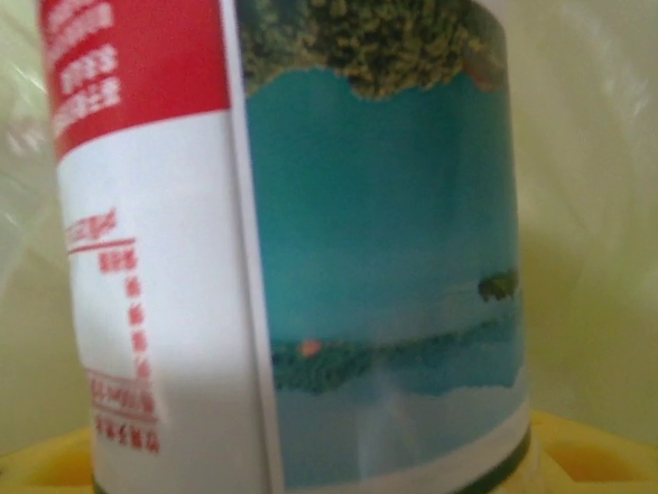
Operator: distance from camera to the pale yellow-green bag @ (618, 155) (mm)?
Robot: I'd say 144mm.
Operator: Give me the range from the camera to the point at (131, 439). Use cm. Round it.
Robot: It's roughly 6cm from the lens.
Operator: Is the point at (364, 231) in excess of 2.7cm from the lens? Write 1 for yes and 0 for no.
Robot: 1
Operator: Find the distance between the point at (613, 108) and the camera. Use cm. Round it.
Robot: The point at (613, 108) sits about 13cm away.
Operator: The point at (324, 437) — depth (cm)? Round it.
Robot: Roughly 6cm.
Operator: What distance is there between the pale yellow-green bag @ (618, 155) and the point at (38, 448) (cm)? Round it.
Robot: Roughly 17cm in a straight line.
